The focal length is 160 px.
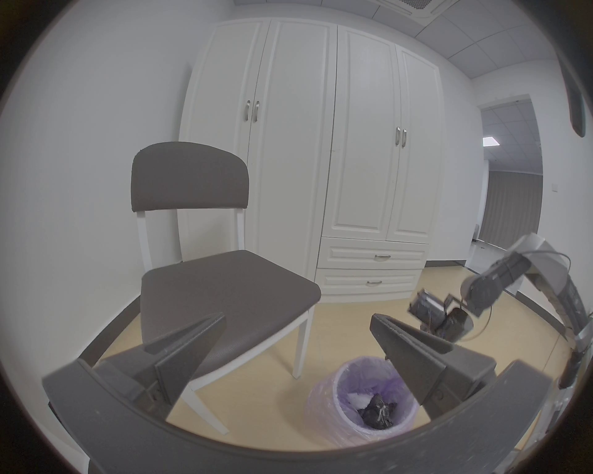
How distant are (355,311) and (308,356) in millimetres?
446

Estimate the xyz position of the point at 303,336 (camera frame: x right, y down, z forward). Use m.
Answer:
(0.023, 0.292, 0.425)

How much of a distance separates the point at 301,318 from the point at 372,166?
79.0 centimetres

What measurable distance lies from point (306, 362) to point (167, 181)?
2.709 ft

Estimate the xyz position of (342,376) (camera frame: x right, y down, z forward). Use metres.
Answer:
(0.122, 0.364, 0.329)

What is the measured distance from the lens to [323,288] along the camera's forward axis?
0.942m

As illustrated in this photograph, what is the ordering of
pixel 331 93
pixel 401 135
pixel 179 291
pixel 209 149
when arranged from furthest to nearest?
pixel 401 135 → pixel 331 93 → pixel 209 149 → pixel 179 291

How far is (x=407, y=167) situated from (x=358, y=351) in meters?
1.009

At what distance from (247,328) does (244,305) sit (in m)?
0.063

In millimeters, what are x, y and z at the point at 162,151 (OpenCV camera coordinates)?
(-371, -241, 331)

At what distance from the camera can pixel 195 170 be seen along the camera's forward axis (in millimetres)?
413

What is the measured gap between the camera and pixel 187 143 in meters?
0.381

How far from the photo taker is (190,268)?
15.77 inches

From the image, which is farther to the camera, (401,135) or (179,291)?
(401,135)

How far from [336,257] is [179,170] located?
0.811 metres

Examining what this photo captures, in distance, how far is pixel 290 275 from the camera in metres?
0.439

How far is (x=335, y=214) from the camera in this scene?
812 millimetres

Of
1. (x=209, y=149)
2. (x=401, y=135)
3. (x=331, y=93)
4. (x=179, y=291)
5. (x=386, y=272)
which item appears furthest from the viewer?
(x=386, y=272)

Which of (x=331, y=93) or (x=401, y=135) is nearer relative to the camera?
(x=331, y=93)

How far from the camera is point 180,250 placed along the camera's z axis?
1060mm

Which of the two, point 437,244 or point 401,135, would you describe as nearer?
point 401,135

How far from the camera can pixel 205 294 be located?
31.2 cm

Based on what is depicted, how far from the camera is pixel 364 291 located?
0.968m
